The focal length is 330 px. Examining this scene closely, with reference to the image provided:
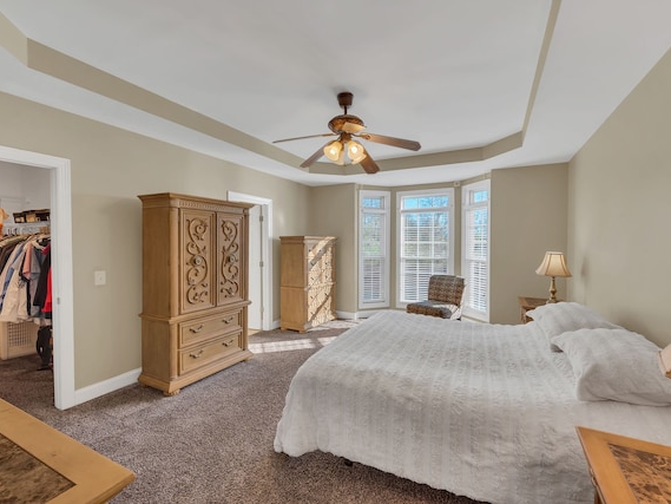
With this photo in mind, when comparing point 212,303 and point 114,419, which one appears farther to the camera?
point 212,303

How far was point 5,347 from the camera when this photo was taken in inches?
148

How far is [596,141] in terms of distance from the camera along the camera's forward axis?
9.71 feet

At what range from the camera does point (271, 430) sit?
2.45 meters

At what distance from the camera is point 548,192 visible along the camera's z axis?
166 inches

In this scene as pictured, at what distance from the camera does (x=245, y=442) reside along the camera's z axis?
7.56 ft

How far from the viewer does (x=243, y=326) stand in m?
3.82

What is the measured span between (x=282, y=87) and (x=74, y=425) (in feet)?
10.1

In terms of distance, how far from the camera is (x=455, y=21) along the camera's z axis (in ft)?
6.17

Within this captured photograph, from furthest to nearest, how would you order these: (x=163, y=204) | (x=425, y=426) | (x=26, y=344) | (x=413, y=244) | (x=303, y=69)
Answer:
(x=413, y=244), (x=26, y=344), (x=163, y=204), (x=303, y=69), (x=425, y=426)

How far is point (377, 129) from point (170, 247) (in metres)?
2.45

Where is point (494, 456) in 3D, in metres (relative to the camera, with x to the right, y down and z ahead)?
(0.75, 0.96, 1.53)

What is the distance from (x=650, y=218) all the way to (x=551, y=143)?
1.73 m

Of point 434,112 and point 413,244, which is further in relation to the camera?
point 413,244

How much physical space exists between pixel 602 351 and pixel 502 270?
10.2 ft

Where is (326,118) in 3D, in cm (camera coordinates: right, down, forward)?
(-10, -135, 331)

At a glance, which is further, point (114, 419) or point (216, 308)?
point (216, 308)

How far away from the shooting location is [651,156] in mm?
1940

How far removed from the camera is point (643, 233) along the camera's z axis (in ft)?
6.73

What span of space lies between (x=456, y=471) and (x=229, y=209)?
3.06 meters

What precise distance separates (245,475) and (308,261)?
3297 mm

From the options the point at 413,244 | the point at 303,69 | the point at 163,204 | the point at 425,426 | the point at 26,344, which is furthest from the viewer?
the point at 413,244

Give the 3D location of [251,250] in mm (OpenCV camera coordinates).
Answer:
(-1303, -19, 5077)
